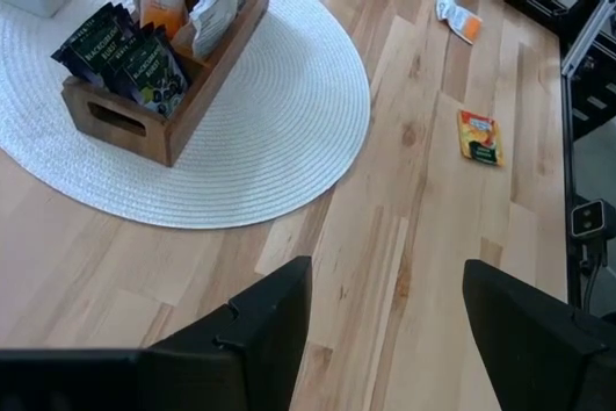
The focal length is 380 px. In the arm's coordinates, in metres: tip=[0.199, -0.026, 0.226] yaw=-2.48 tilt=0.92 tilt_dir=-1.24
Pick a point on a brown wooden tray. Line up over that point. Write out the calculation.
Brown wooden tray: pixel (110, 117)
Going straight down, the gripper lands at: (261, 366)
Error right in the picture ≈ -0.145 m
Error up in the picture ≈ 0.164 m
Picture right, in the arm's axes = (cos(yaw), sin(yaw)) = (cos(-2.48), sin(-2.48)) = (-0.789, -0.614)
Picture up, in the arm's axes = (-sin(yaw), cos(yaw)) = (0.614, -0.789)
Move = error right * picture right + error up * picture up = -0.145 * (-0.789, -0.614) + 0.164 * (0.614, -0.789) = (0.215, -0.040) m
New position = tip + move = (0.199, -0.026) + (0.215, -0.040) = (0.414, -0.066) m
Distance to move = sqrt(0.215^2 + (-0.040)^2) = 0.219 m
Lined up before moving (within 0.02 m)? 0.219 >= 0.02, so no
